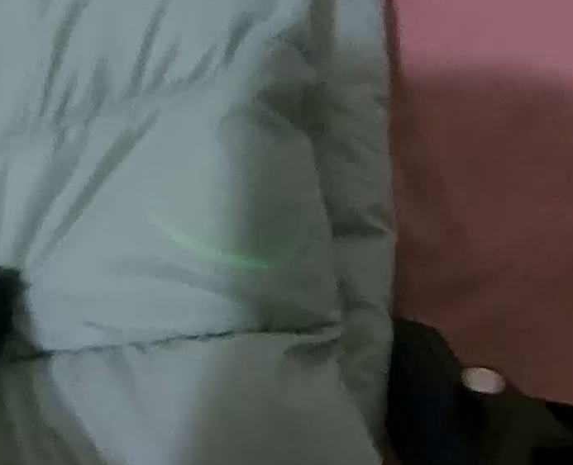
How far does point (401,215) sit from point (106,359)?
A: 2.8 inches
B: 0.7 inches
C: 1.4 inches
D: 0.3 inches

A

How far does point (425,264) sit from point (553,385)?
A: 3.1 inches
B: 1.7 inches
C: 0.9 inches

B

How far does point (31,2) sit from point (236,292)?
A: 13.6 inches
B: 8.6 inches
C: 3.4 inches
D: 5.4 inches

C

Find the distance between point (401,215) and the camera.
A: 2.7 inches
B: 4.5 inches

B

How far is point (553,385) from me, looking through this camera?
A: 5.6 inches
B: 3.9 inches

B

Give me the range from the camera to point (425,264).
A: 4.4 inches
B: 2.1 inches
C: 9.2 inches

A

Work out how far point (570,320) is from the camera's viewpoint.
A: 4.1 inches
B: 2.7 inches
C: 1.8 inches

A

